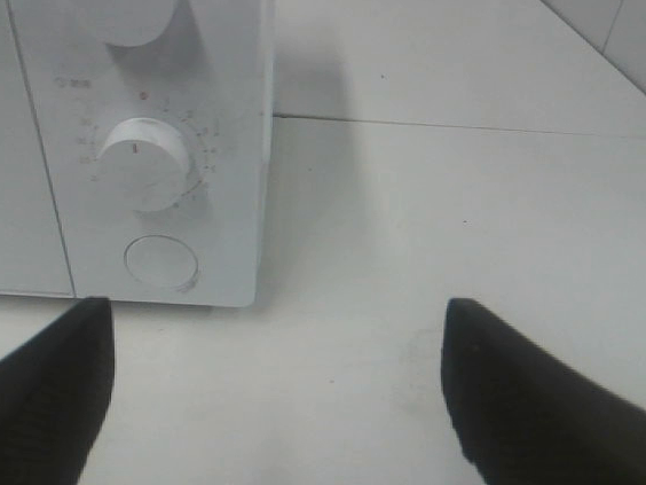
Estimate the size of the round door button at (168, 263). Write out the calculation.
Actual span ≈ 3.5 cm
Opposite edges: (125, 256), (197, 268)
Span in the image = √((197 − 125)² + (268 − 256)²) = 73 px
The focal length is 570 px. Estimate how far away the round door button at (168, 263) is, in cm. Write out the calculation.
Distance = focal length × actual span / span in the image = 570 × 3.5 / 73 = 27.3 cm
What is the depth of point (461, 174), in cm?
46.1
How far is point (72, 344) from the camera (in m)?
0.095
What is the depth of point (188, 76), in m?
0.225
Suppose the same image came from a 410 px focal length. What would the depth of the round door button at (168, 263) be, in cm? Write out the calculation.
Distance = focal length × actual span / span in the image = 410 × 3.5 / 73 = 19.7 cm
